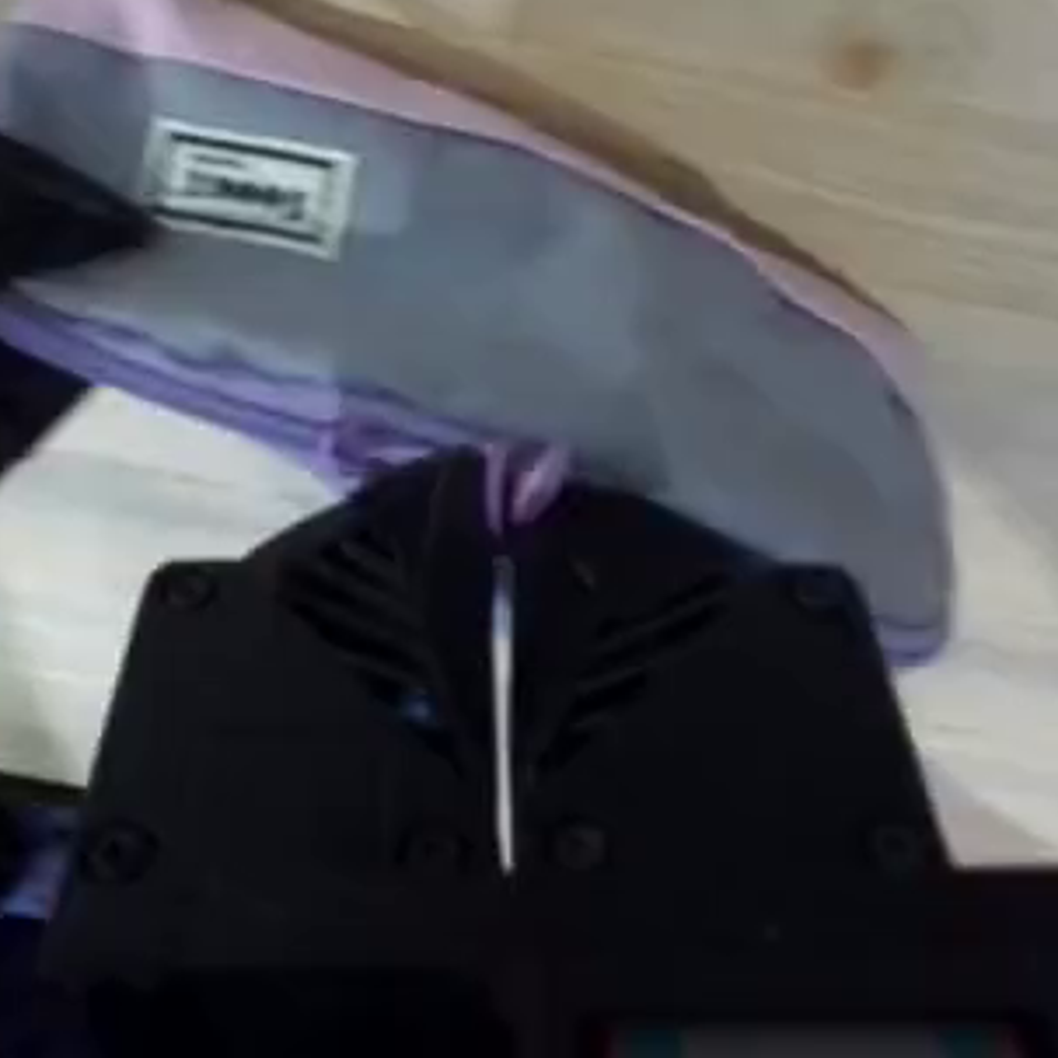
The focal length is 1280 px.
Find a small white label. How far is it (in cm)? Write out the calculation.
Pixel: (242, 186)
Edges: (147, 168), (346, 206)
Size in pixels = √((346 - 147)² + (206 - 168)²) = 203 px
Real size ≈ 3.8 cm
Distance = focal length × real size / size in pixels = 1280 × 3.8 / 203 = 24.0 cm
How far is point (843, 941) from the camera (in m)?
0.10
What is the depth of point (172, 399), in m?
0.22
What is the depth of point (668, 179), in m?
0.28
